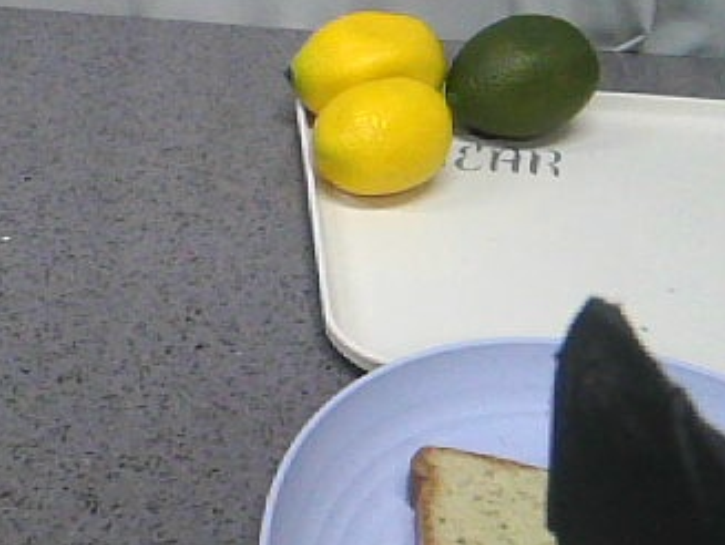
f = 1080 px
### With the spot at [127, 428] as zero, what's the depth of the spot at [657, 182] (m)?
0.221 m

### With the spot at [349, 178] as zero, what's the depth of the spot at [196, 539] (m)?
-0.171 m

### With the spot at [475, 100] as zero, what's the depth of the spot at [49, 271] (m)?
-0.133 m

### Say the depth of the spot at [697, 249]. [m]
0.554 m

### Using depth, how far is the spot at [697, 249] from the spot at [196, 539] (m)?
0.310 m

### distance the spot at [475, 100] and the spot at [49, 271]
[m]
0.253 m

